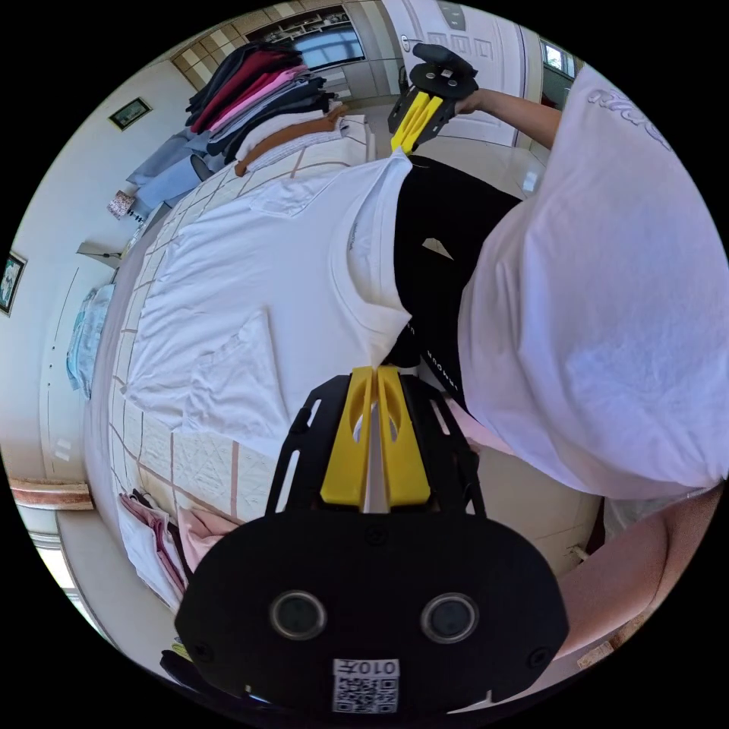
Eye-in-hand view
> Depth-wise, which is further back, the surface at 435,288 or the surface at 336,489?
the surface at 435,288
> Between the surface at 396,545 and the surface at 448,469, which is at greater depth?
the surface at 448,469
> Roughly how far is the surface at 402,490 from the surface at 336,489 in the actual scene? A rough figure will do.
approximately 0.02 m
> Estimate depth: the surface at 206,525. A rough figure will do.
approximately 0.26 m
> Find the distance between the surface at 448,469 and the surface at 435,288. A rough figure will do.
approximately 0.37 m
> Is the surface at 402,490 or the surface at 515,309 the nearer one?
the surface at 402,490
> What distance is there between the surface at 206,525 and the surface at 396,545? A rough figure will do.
approximately 0.43 m
